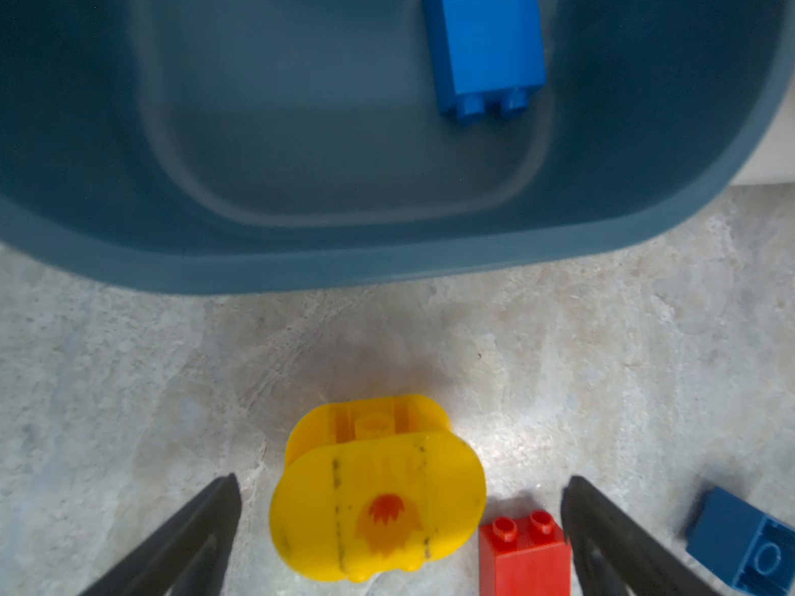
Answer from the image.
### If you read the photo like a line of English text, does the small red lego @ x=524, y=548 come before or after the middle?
after

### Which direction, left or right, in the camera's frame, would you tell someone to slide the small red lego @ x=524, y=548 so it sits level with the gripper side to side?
left

